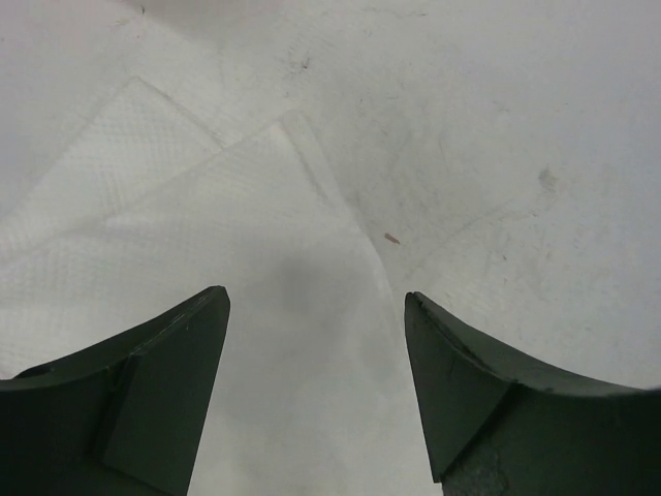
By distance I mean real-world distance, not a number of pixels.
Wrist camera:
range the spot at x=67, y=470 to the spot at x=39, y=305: 21.0 cm.
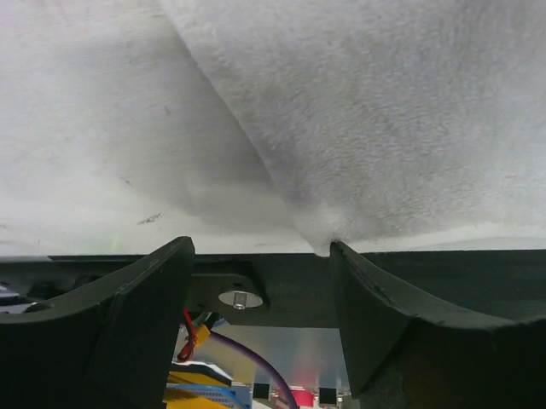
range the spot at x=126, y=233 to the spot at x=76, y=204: 3.0 cm.
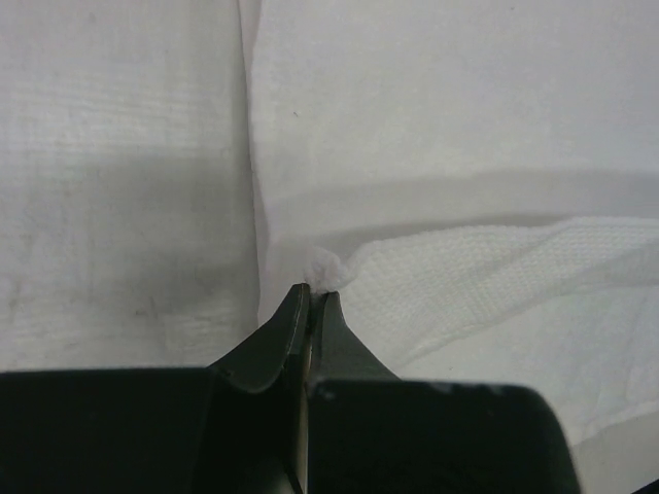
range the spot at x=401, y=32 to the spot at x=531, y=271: 16.6 cm.
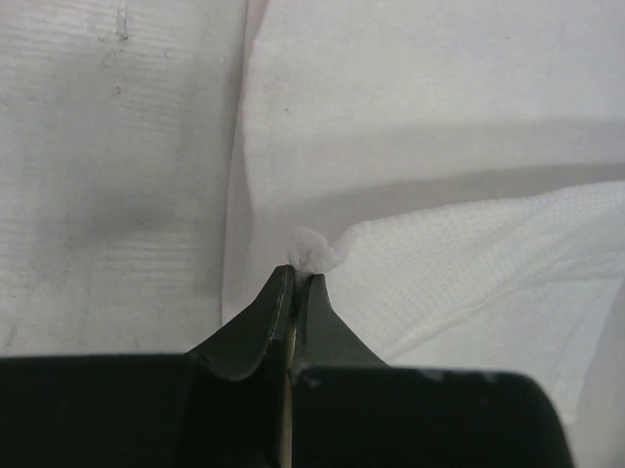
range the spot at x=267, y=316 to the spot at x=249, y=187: 12.0 cm.
